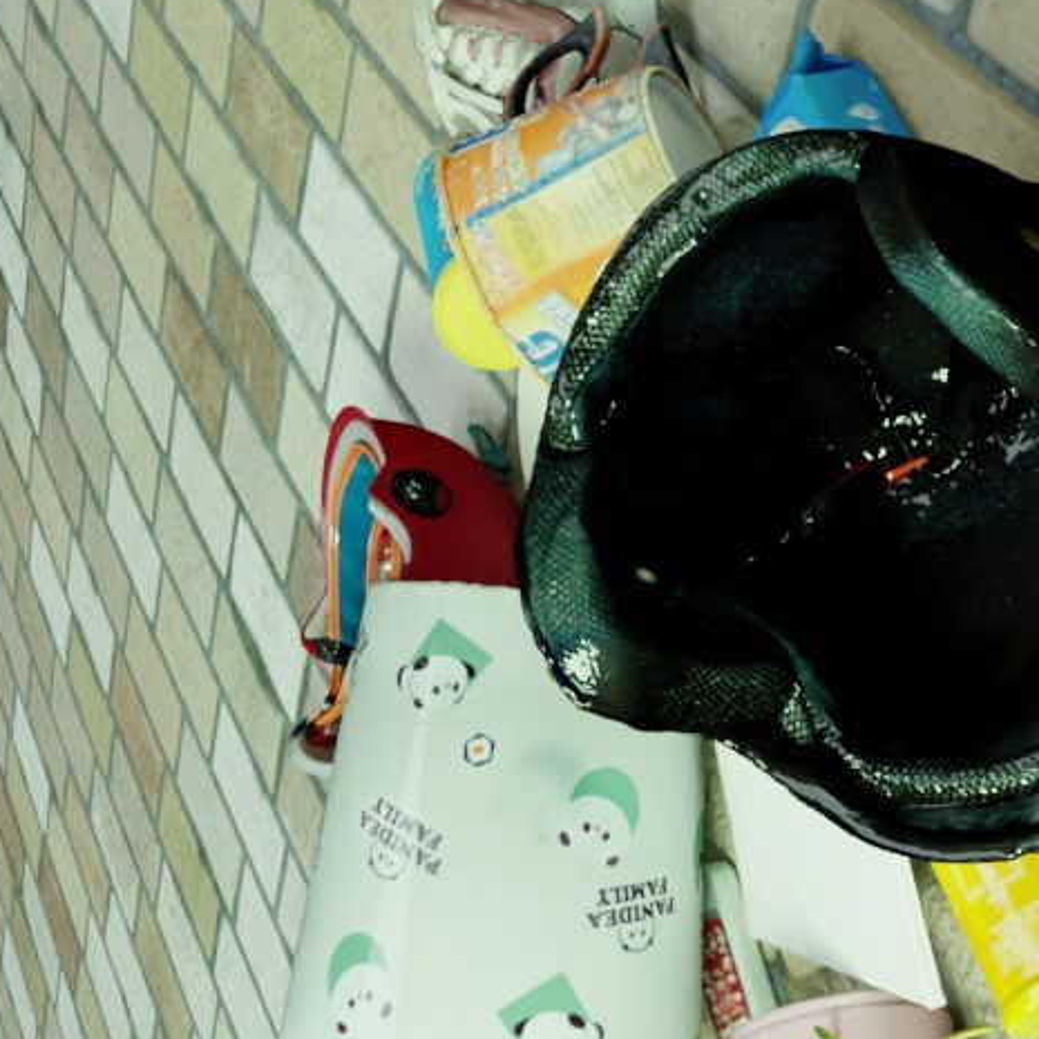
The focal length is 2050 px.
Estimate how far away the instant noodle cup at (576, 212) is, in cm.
101.3
